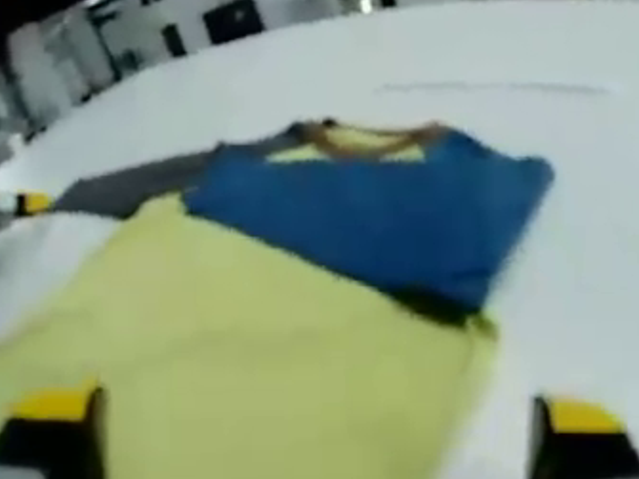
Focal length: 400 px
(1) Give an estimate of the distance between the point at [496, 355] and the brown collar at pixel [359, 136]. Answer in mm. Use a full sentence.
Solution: From the point at [496, 355] to the brown collar at pixel [359, 136] it is 265 mm.
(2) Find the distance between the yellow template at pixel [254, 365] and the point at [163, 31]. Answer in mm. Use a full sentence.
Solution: A string stretched from the yellow template at pixel [254, 365] to the point at [163, 31] would measure 3719 mm.
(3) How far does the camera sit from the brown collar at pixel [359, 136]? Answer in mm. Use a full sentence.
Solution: The photo places the brown collar at pixel [359, 136] at a depth of 384 mm.
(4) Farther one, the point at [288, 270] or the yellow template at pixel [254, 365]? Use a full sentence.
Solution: Measured from the camera, the farther of the point at [288, 270] and the yellow template at pixel [254, 365] is the point at [288, 270].
